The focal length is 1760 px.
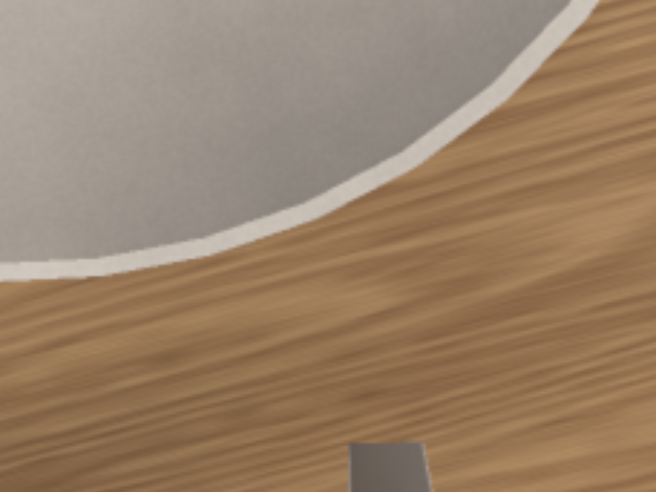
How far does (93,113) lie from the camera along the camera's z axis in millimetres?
238

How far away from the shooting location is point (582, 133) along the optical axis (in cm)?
27.3

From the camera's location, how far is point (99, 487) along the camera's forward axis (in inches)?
12.61

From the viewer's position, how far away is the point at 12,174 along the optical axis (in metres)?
0.236

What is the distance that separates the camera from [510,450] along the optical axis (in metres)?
0.316

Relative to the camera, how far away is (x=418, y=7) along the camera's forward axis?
0.224 metres
